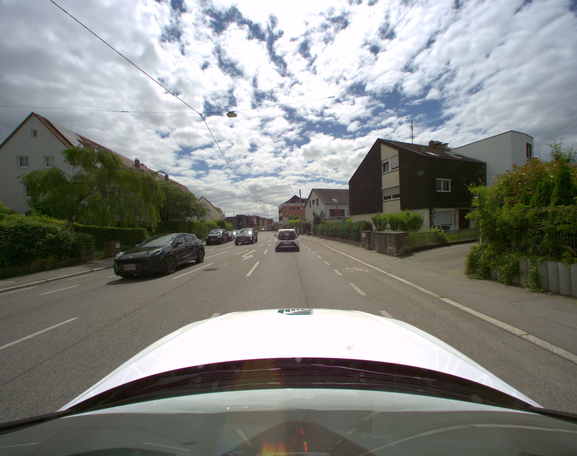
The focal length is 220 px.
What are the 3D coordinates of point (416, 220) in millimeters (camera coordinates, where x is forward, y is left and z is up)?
(15714, -9053, 464)

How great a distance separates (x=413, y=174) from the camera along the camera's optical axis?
18844 millimetres

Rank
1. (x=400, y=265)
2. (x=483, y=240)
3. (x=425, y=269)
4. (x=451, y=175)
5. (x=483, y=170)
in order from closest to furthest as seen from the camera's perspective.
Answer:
(x=483, y=240), (x=425, y=269), (x=400, y=265), (x=451, y=175), (x=483, y=170)

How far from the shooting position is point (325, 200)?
4947 centimetres

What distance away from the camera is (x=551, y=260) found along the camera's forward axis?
4.24m

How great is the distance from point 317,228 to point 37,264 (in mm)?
26032

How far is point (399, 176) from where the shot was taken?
66.9 feet

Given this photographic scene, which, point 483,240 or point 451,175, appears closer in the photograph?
point 483,240

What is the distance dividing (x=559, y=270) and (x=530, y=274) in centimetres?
46

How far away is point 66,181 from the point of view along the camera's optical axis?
12815mm

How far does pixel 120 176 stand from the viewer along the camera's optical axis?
43.8 feet

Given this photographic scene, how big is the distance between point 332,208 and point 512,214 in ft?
146

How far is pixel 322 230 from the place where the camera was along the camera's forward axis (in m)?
27.8

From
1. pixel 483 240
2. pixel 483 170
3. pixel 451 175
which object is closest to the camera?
pixel 483 240

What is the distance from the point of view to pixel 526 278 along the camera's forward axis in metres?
4.58

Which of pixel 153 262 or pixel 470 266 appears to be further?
pixel 153 262

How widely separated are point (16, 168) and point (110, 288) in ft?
92.2

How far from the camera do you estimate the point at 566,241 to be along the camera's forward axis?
4192 mm

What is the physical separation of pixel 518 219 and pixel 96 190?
18.4 m

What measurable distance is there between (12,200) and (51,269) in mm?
21213

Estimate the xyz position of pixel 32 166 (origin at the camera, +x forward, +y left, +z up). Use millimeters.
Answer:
(21816, 26272, 5963)

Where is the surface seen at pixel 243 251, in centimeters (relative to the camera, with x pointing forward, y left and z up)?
(1502, 344, -169)

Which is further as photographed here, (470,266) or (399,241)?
(399,241)
